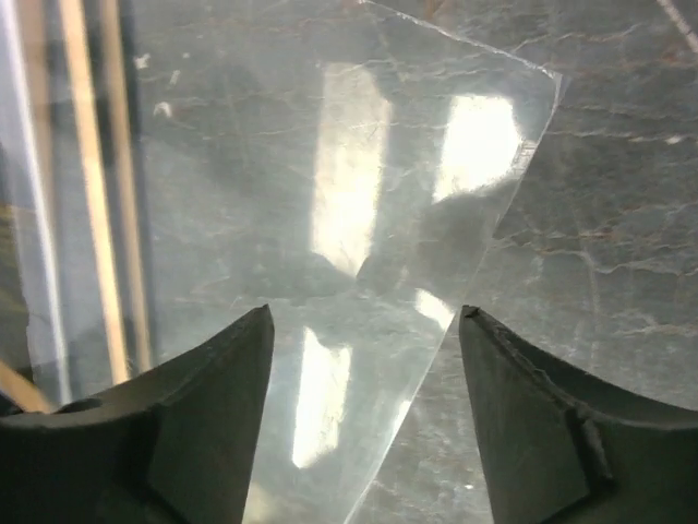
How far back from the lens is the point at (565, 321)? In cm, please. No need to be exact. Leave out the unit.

17

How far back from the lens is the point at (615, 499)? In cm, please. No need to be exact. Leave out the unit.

6

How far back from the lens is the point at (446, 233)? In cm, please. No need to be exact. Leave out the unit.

18

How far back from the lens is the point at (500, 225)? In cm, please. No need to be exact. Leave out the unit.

17

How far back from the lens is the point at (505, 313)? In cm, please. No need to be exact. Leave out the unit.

18

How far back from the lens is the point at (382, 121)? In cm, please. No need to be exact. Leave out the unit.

18

